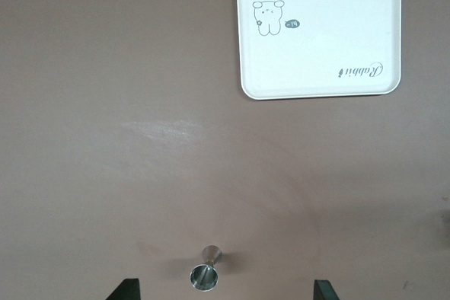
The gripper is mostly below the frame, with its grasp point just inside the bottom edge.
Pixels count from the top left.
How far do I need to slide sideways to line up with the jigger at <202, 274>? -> Left: 6.4 centimeters.
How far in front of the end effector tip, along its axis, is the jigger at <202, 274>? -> 33.8 centimeters.
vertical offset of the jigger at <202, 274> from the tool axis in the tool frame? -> Down: 12.2 centimeters.
